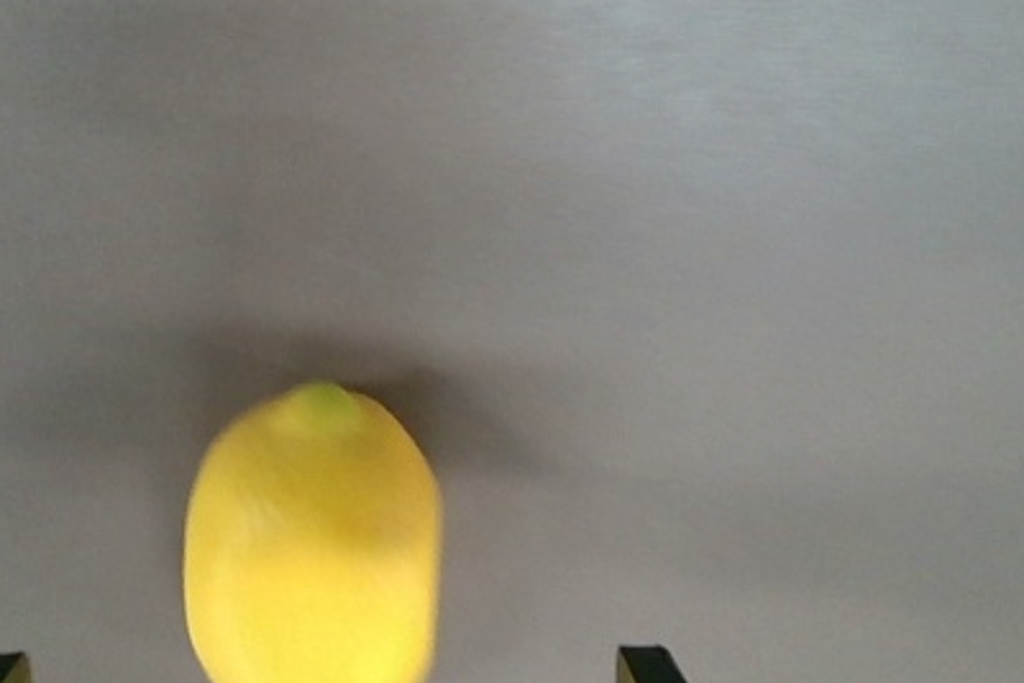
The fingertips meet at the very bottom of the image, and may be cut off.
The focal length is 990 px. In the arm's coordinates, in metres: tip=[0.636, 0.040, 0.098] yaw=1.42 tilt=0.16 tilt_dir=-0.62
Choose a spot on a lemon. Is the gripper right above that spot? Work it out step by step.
Lemon: at (313, 525)
Spot straight below the gripper: (355, 519)
Offset right in the picture ≈ -0.009 m
Offset up in the picture ≈ 0.000 m
Picture right, in the arm's axes = (cos(yaw), sin(yaw)) = (cos(1.42), sin(1.42)) = (0.150, 0.989)
Picture up, in the arm's axes = (-sin(yaw), cos(yaw)) = (-0.989, 0.150)
Move = offset right × picture right + offset up × picture up = -0.009 × (0.150, 0.989) + 0.000 × (-0.989, 0.150) = (-0.001, -0.009) m
Target = tip + move = (0.636, 0.040) + (-0.001, -0.009) = (0.635, 0.031) m
Length of the move = √((-0.001)² + (-0.009)²) = 0.009 m
Lined up (within 0.02 m)? 0.009 < 0.02, so yes
